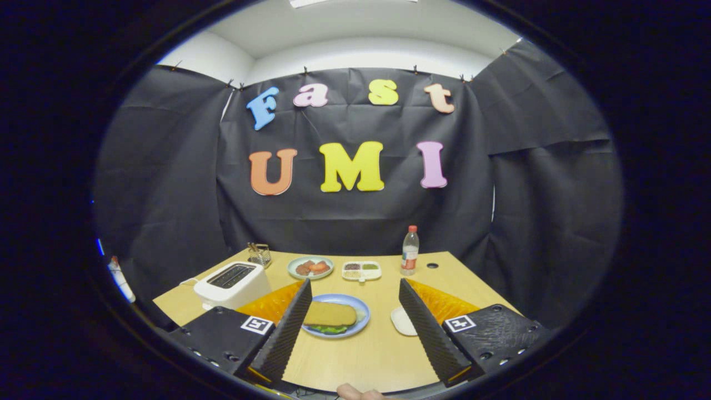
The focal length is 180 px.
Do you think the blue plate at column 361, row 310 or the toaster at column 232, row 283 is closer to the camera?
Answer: the toaster
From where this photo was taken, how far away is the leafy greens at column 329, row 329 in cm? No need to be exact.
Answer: approximately 31 cm
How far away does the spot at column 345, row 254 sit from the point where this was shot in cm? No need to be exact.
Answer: approximately 101 cm
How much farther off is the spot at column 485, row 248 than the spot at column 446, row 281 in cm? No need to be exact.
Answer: approximately 35 cm
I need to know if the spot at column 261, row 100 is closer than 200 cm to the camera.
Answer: yes
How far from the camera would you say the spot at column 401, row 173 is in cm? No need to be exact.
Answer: approximately 98 cm
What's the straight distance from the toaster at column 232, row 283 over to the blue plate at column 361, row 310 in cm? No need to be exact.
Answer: approximately 35 cm
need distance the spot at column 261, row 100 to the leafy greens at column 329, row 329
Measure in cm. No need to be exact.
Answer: approximately 146 cm
